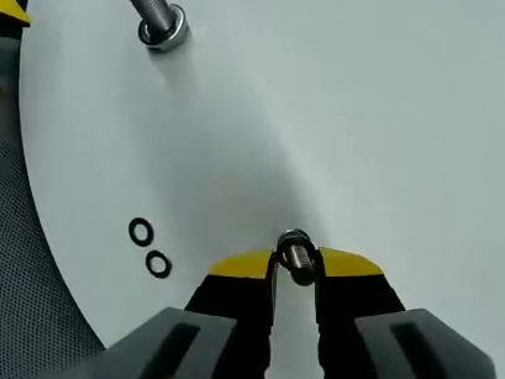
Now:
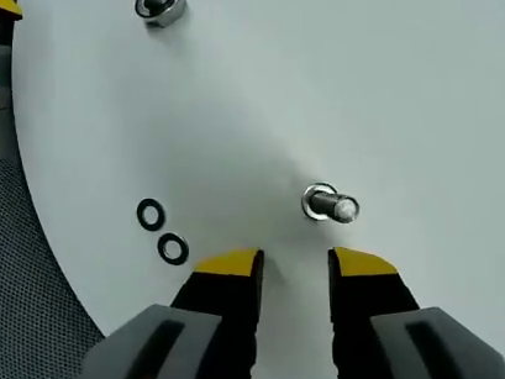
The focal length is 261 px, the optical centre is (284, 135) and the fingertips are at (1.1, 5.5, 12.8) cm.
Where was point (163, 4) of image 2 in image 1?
[165, 31]
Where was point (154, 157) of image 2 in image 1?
[149, 180]
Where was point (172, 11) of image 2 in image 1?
[173, 39]
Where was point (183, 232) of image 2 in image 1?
[171, 248]
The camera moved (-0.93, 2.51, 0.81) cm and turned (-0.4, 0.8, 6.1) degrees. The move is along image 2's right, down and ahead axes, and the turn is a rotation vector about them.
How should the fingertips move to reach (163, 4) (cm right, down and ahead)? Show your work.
Match in image 1: (165, 31)
Lens distortion: too large to triangulate
Depth ≈ 14.4 cm
Right of the camera ≈ -8.1 cm
Down from the camera ≈ -8.8 cm
Offset = (right, down, depth) − fingertips = (-8.1, -8.8, 14.4) − (1.1, 5.5, 12.8) = (-9.2, -14.3, 1.6) cm
Would closing now pinch that exact spot? no
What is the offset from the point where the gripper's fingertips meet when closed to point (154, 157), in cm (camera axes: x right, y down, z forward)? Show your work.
Match in image 1: (149, 180)
Lens distortion: too large to triangulate
Depth ≈ 14.2 cm
Right of the camera ≈ -7.8 cm
Down from the camera ≈ 1.3 cm
Offset = (right, down, depth) − fingertips = (-7.8, 1.3, 14.2) − (1.1, 5.5, 12.8) = (-8.9, -4.2, 1.4) cm
Would closing now pinch that exact spot? no
